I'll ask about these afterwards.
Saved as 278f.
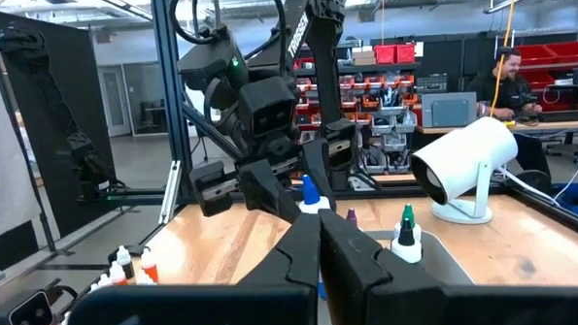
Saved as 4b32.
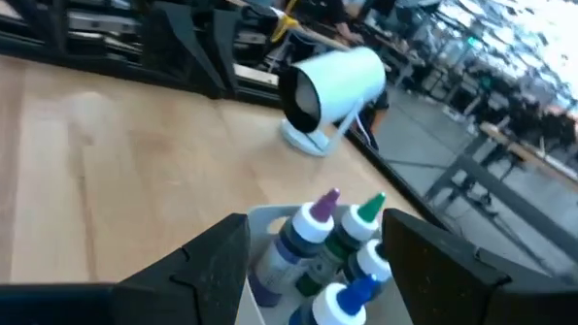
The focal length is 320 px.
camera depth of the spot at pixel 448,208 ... 3.05 m.
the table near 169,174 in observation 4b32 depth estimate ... 0.34 m.
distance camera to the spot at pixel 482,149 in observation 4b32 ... 3.08 m.
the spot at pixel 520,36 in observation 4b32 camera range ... 3.60 m.
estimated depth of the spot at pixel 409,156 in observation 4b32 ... 3.47 m.
